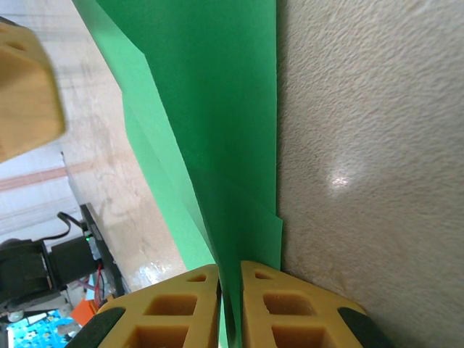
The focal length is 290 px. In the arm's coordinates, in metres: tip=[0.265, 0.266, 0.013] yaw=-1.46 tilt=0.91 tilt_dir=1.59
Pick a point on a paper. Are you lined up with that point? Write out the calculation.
Paper: at (192, 63)
Where the gripper would land, going straight down: (249, 265)
Offset right in the image ≈ -0.009 m
Offset up in the image ≈ 0.065 m
Image right, in the arm's axes = (cos(yaw), sin(yaw)) = (cos(-1.46), sin(-1.46)) = (0.111, -0.994)
Image up, in the arm's axes = (-sin(yaw), cos(yaw)) = (0.994, 0.111)
Move = offset right · image right + offset up · image up = -0.009 · (0.111, -0.994) + 0.065 · (0.994, 0.111) = (0.064, 0.016) m
Target = tip + move = (0.265, 0.266) + (0.064, 0.016) = (0.329, 0.282) m
Length of the move = √(0.064² + 0.016²) = 0.066 m
Lined up (within 0.02 m)? 0.066 ≥ 0.02, so no
